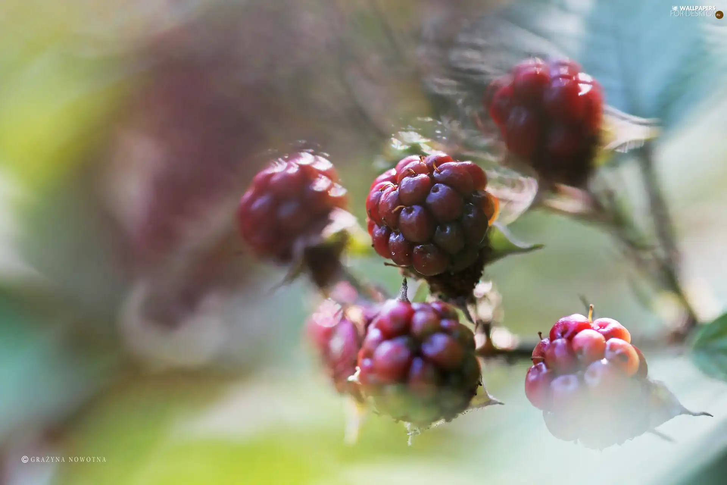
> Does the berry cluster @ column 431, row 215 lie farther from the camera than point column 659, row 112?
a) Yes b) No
b
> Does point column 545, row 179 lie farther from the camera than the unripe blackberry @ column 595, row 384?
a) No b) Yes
b
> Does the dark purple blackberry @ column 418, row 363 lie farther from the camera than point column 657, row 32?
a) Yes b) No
b
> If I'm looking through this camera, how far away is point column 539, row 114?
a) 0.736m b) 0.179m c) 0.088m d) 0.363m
c
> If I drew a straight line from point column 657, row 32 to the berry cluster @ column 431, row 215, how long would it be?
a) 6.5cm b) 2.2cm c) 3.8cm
a
